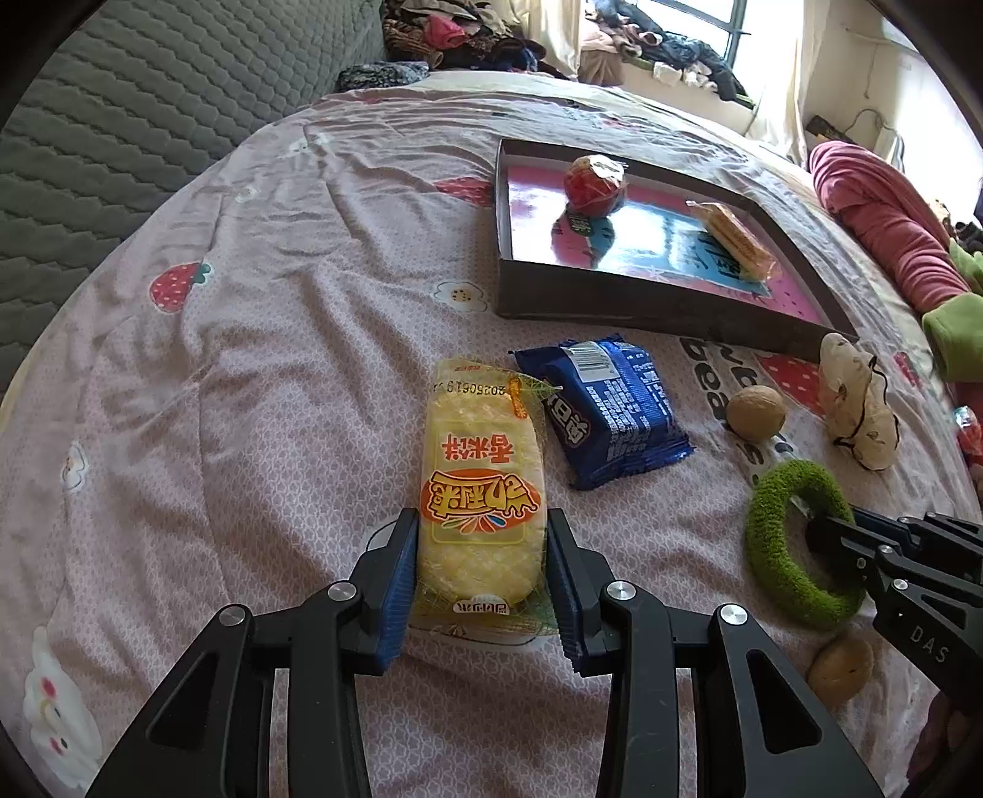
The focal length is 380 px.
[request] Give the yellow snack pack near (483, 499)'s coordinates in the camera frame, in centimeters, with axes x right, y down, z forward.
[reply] (-0.1, 2.4, 11.3)
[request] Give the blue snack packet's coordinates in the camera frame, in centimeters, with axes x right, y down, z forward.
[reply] (5.0, 0.0, 14.4)
